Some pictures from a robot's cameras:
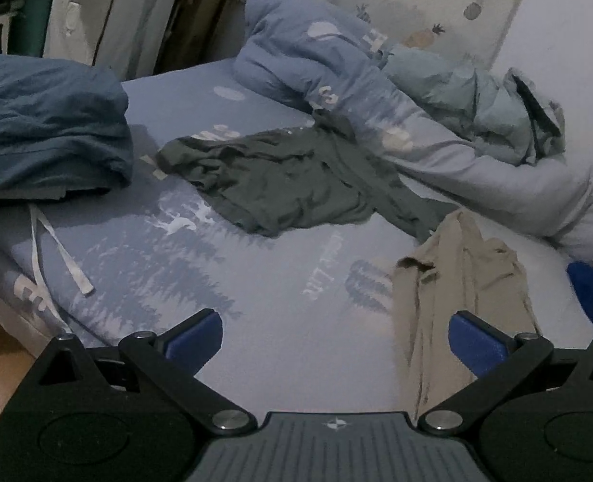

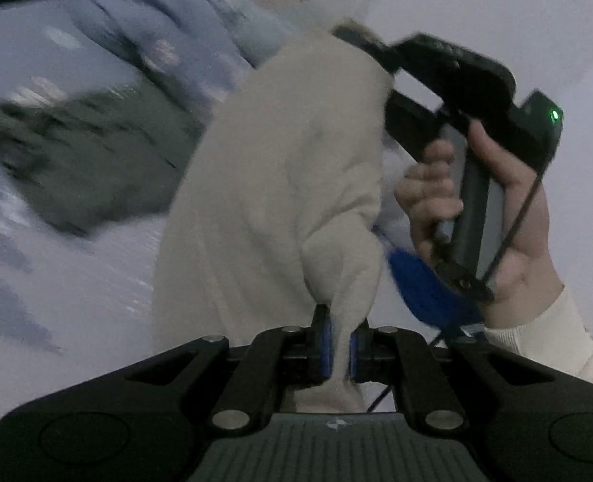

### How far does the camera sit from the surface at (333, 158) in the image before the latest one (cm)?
About 75 cm.

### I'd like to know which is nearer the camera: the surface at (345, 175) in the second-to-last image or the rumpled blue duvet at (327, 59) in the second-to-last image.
The surface at (345, 175) in the second-to-last image is the nearer one.

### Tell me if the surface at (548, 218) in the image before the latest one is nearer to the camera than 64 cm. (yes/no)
no

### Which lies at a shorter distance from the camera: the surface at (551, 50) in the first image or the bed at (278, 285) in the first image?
The bed at (278, 285) in the first image is the nearer one.

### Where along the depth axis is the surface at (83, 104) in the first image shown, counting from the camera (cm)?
35 cm or so.

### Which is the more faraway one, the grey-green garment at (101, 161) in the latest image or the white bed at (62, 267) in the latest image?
The grey-green garment, it's more distant.

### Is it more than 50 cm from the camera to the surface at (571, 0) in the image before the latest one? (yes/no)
yes

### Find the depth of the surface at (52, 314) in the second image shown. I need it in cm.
It's 28 cm away.

